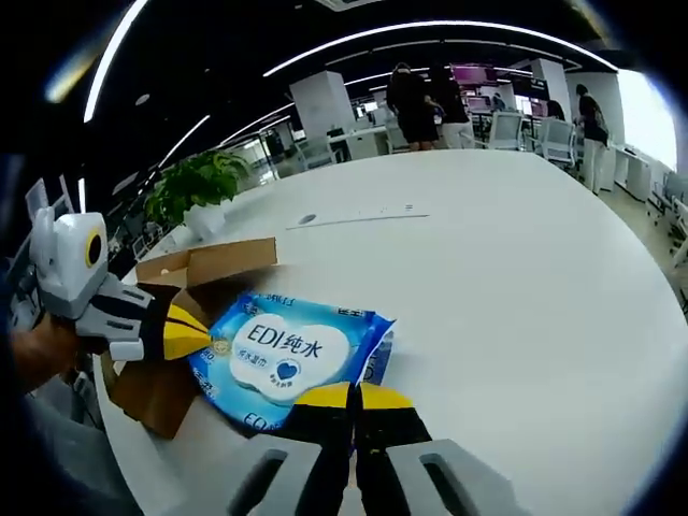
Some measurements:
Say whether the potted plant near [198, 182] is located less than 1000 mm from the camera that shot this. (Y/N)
Y

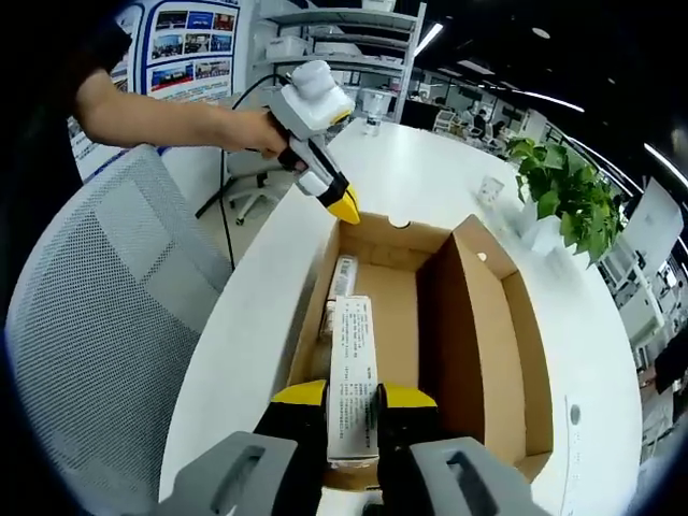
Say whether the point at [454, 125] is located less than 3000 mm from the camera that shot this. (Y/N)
N

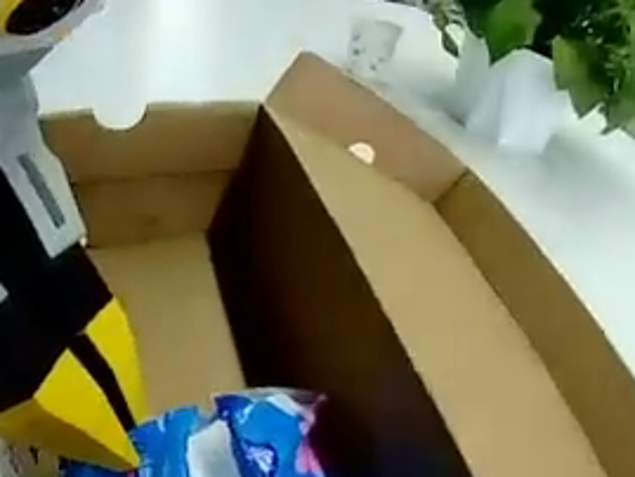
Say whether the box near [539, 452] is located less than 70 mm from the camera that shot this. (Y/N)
N

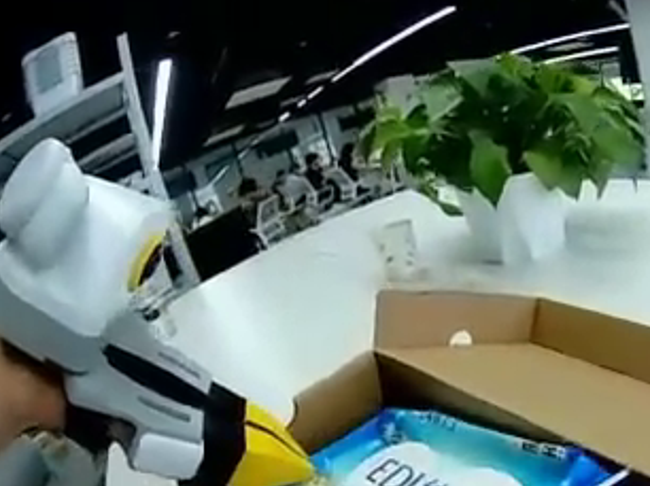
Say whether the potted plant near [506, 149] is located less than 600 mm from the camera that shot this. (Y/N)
Y

